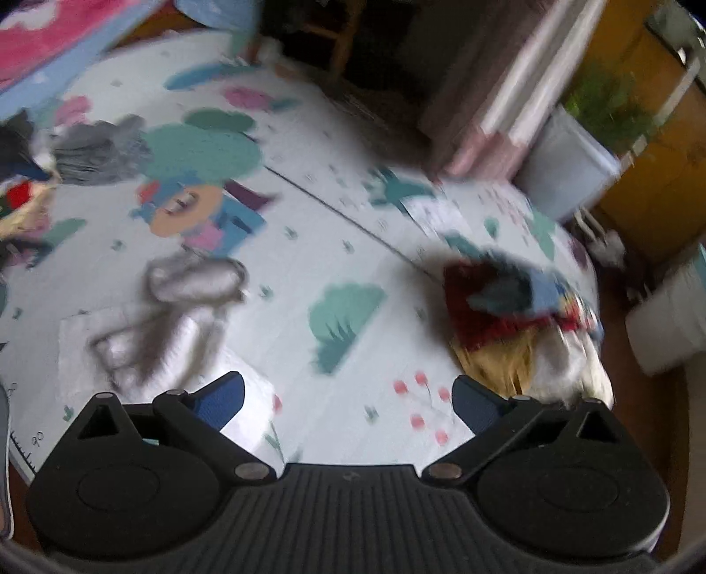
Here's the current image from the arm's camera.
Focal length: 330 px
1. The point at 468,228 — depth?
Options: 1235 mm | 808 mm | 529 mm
808 mm
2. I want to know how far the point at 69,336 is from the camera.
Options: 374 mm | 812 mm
374 mm
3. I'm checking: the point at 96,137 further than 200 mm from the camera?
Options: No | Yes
Yes
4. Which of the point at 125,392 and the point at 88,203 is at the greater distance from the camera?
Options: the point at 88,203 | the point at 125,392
the point at 88,203
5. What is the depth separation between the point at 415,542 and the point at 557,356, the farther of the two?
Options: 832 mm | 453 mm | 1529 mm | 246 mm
453 mm
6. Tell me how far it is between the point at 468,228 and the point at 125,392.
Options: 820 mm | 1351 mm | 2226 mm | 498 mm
820 mm
